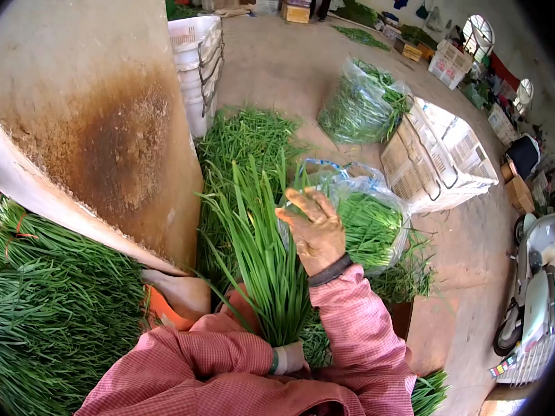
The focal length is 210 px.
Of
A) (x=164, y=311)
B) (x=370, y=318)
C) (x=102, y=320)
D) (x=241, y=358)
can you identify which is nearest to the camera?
(x=370, y=318)

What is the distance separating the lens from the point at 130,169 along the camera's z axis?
29.3 centimetres

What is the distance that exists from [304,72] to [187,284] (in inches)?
65.34

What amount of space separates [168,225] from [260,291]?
299 millimetres

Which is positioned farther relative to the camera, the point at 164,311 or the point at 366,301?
the point at 164,311

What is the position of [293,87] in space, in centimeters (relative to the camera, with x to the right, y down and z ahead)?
(13.1, -86.6, 135.8)

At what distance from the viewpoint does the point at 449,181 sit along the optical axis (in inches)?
26.26

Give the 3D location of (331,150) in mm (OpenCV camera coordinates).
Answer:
(304, -316, 1127)

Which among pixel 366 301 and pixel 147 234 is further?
pixel 147 234

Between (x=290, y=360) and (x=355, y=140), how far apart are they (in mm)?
1146

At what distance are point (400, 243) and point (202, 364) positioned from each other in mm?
900

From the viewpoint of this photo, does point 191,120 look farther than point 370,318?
Yes

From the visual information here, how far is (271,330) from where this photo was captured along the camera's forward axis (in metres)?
0.358

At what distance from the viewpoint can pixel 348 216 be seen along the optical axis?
0.799 m

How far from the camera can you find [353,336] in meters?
0.242

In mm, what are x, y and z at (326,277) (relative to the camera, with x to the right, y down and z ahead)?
(64, 88, 256)

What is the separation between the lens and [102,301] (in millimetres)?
464

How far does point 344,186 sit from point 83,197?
82.8 centimetres

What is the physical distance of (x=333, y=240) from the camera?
26.0cm

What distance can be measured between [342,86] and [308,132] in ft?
1.095

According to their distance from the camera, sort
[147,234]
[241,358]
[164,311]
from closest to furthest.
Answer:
[241,358] < [147,234] < [164,311]

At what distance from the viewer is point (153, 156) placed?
0.369 m

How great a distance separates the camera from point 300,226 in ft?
0.902
